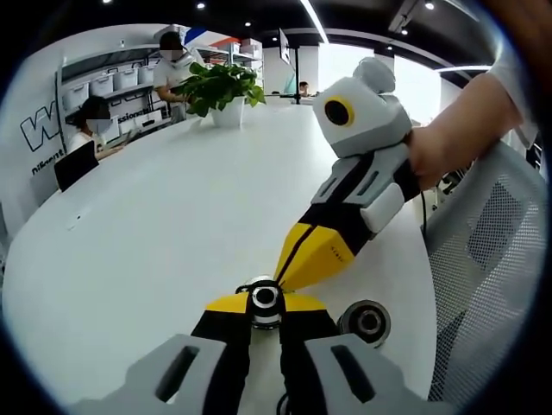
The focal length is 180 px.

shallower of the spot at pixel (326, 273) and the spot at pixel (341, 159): The spot at pixel (326, 273).
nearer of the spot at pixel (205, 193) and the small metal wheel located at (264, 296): The small metal wheel located at (264, 296).
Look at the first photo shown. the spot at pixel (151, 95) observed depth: 1859 millimetres.
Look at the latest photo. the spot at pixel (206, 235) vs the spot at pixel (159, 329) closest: The spot at pixel (159, 329).
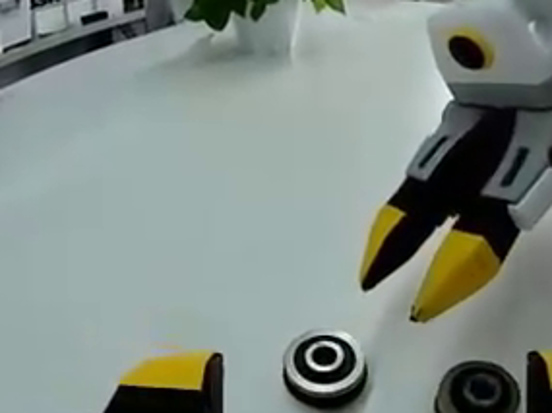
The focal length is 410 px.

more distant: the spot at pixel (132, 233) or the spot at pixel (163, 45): The spot at pixel (163, 45).
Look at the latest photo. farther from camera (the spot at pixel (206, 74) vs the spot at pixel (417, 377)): The spot at pixel (206, 74).
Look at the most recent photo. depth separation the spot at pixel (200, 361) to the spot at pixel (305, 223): 217 millimetres.
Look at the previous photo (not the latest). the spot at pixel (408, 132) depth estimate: 107 millimetres.
